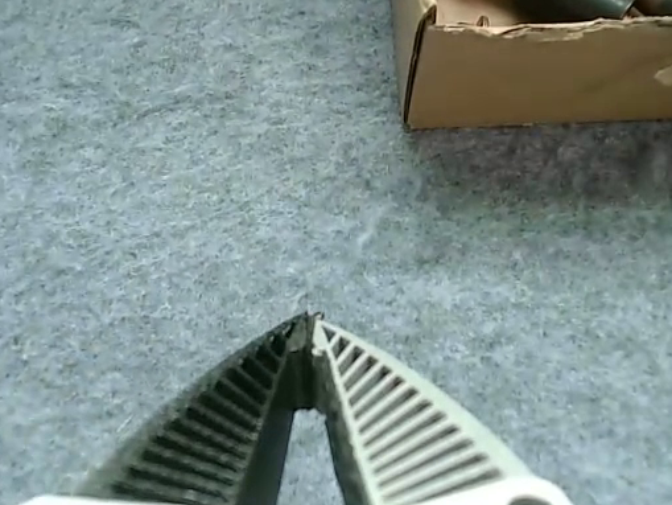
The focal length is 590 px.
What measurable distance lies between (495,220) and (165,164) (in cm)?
10.4

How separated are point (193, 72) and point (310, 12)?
4.6 centimetres

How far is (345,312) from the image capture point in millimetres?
170

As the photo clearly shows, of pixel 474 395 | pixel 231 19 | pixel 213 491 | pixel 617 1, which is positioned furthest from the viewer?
pixel 231 19

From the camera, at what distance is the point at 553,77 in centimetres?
16.3

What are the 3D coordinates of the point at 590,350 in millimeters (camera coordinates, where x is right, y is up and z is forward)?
(71, -27, 165)

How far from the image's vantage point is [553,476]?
0.507 ft

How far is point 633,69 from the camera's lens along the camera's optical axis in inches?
6.30

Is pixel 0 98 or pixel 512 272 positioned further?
pixel 0 98

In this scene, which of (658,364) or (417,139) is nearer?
(658,364)

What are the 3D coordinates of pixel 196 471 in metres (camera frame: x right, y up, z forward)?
(-0.020, -0.031, 0.086)

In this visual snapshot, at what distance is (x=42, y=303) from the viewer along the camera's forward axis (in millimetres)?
173

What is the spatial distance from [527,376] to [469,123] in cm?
7.9

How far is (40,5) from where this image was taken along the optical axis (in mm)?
211

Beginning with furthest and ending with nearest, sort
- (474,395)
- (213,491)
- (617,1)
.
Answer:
(617,1)
(474,395)
(213,491)

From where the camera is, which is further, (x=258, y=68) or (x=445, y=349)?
(x=258, y=68)

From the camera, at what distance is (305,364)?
12.3cm

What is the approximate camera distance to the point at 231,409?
0.099 meters

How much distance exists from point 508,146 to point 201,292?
105 millimetres

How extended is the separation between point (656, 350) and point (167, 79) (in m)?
0.171

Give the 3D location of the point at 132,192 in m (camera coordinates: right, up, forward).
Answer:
(-0.063, 0.019, 0.185)

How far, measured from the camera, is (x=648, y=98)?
176mm

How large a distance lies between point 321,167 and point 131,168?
0.060m
